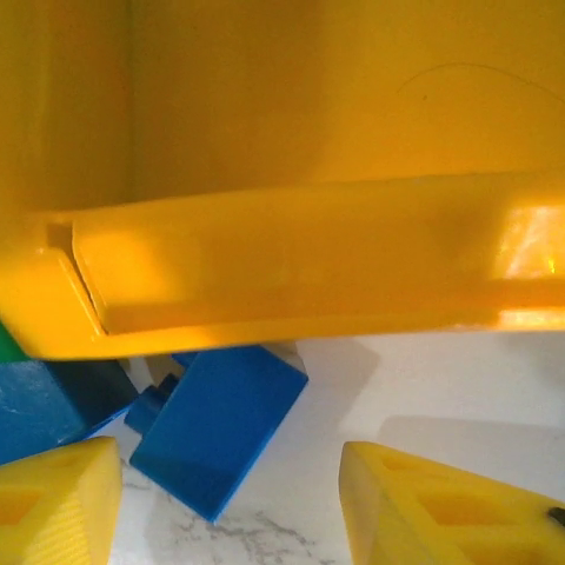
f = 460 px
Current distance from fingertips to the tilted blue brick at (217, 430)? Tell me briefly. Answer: The separation between the fingertips and the tilted blue brick at (217, 430) measures 16 mm.
